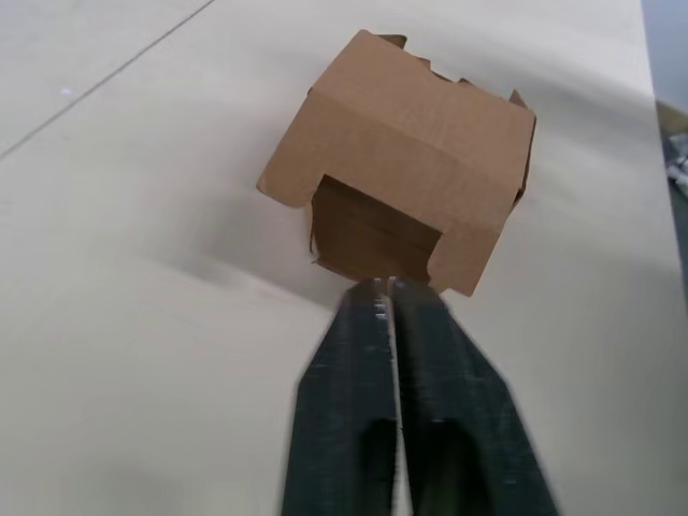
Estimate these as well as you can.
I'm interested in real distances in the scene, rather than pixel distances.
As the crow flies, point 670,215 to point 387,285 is 30.2cm.
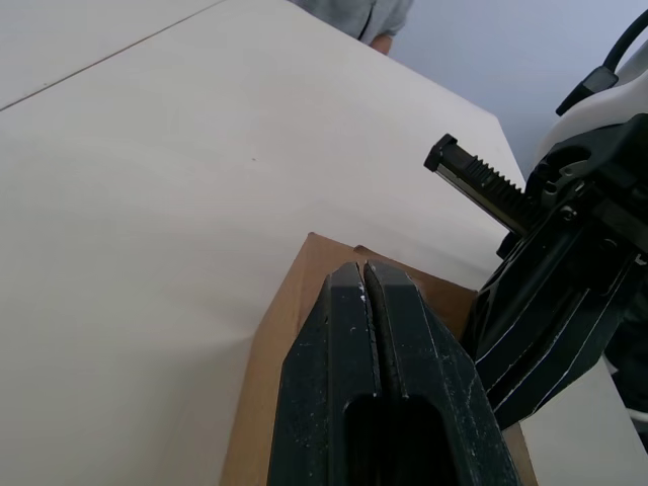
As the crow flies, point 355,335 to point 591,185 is 8.4cm.
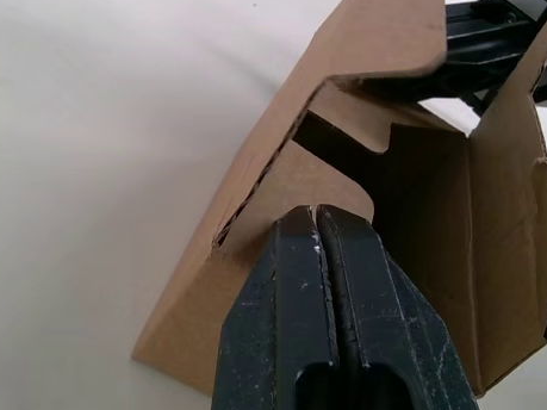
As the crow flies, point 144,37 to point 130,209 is 9.7cm.
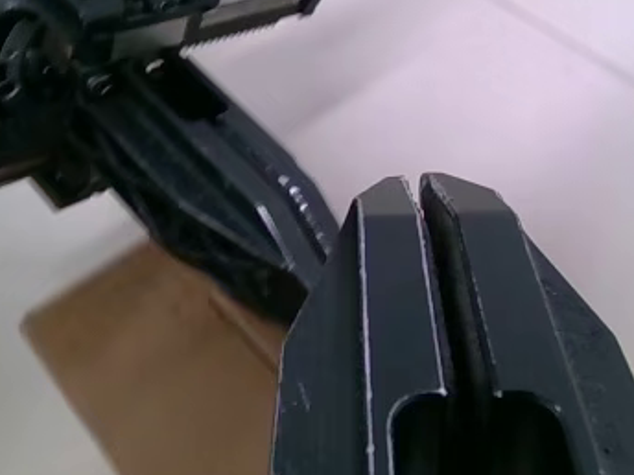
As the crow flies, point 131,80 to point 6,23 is 2.7cm.
